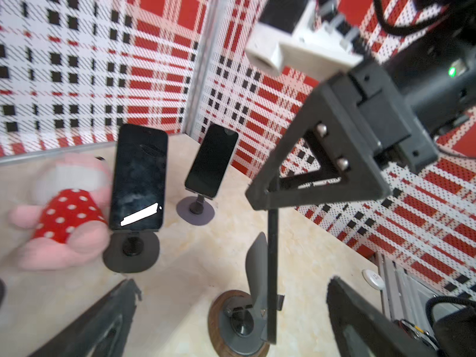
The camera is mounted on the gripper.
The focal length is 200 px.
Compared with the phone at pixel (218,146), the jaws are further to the right in the image.
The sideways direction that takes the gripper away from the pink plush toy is right.
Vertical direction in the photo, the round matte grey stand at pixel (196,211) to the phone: up.
